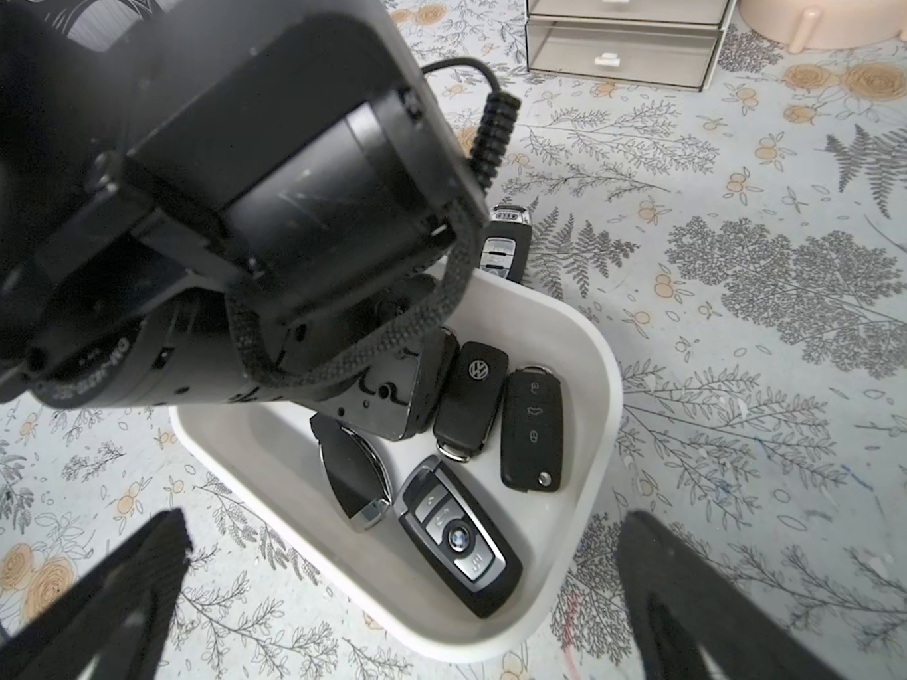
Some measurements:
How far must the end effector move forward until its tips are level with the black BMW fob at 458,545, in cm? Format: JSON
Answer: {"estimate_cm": 9.1}
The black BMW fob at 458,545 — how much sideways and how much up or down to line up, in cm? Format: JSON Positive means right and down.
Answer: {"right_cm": 2.9, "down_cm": 13.3}
